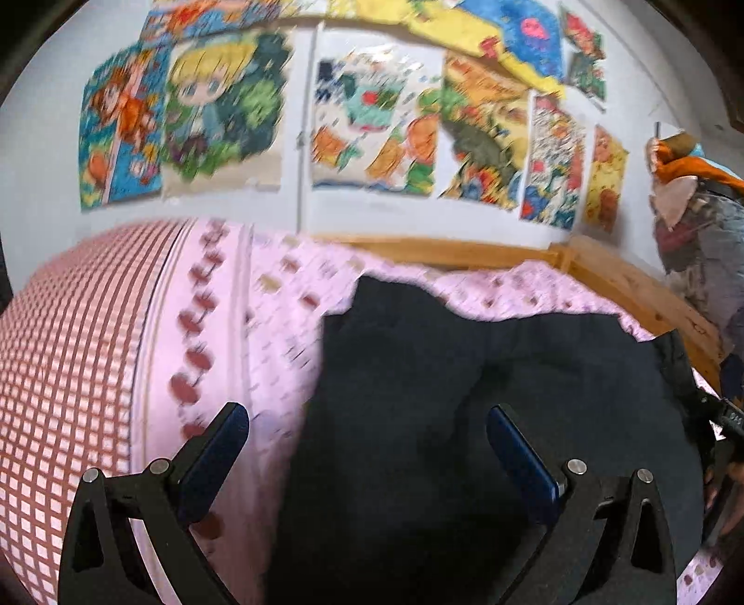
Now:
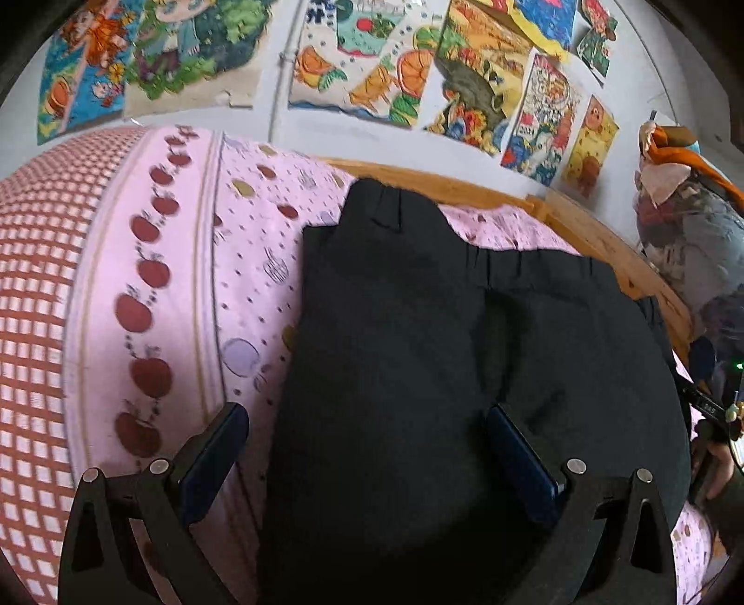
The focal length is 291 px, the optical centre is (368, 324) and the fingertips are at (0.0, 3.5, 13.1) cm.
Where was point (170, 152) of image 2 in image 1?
[205, 252]
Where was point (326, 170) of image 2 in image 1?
[345, 256]
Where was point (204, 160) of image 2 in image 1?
[235, 257]
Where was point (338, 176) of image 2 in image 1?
[357, 262]
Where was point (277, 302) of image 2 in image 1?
[299, 382]
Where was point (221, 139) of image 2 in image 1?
[250, 235]
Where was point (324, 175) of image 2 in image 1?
[344, 262]
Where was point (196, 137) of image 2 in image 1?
[228, 233]
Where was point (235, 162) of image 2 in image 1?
[262, 258]
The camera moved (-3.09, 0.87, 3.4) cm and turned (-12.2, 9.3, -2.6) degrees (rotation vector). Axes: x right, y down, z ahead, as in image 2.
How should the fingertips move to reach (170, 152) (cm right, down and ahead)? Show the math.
Same point in image 1: (205, 252)
Lens distortion: too large to triangulate
Depth: about 14.5 cm
Right of the camera: about -14.3 cm
Down from the camera: about -12.5 cm
From the fingertips = (right, down, depth) - fingertips = (-14.3, -12.5, 14.5) - (0.0, 3.5, 13.1) = (-14.3, -16.0, 1.4) cm
Would closing now pinch that exact spot? no
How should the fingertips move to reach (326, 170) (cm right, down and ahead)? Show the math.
Same point in image 1: (345, 256)
Lens distortion: too large to triangulate
Depth: about 28.5 cm
Right of the camera: about -4.6 cm
Down from the camera: about -17.1 cm
From the fingertips = (right, down, depth) - fingertips = (-4.6, -17.1, 28.5) - (0.0, 3.5, 13.1) = (-4.6, -20.6, 15.4) cm
Would closing now pinch that exact spot? no
